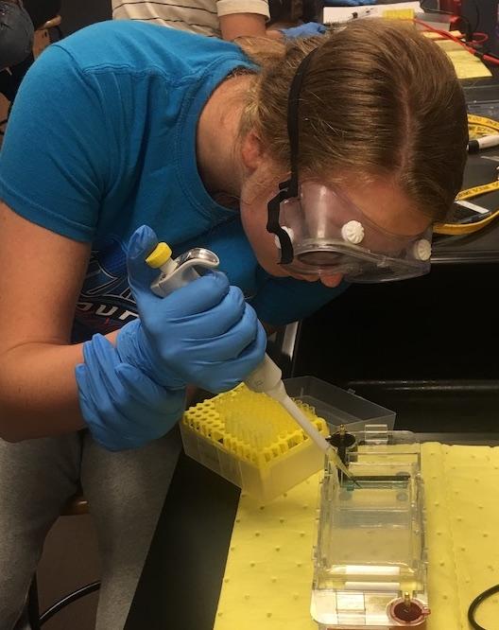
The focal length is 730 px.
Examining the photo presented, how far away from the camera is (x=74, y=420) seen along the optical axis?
96 cm

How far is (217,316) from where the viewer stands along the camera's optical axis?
0.77 m

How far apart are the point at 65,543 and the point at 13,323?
1.13 meters

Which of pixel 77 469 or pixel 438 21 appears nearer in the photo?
pixel 77 469

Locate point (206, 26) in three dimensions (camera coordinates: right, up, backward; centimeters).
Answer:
(-12, 77, -197)

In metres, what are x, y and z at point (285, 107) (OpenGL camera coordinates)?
(0.04, 0.23, -0.82)

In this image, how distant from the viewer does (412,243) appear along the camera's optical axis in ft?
2.77

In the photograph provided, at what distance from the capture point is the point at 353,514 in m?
0.84

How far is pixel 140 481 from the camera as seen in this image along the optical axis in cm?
106

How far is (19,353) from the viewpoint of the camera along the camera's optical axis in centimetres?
93

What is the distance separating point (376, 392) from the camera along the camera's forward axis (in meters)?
1.36

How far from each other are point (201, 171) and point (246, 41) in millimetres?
237

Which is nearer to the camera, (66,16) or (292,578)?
(292,578)

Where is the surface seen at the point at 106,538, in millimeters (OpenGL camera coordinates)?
(-207, -323, -1059)

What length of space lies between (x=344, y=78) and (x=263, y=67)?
207 mm

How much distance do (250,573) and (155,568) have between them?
0.35 feet

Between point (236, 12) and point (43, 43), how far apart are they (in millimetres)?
2291

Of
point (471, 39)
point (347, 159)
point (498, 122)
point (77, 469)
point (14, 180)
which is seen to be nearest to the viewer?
point (347, 159)

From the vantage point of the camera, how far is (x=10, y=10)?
235cm

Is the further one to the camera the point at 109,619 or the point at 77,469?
the point at 77,469

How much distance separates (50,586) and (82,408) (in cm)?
111

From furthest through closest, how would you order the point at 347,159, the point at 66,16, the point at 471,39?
the point at 66,16
the point at 471,39
the point at 347,159

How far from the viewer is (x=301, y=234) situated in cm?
81
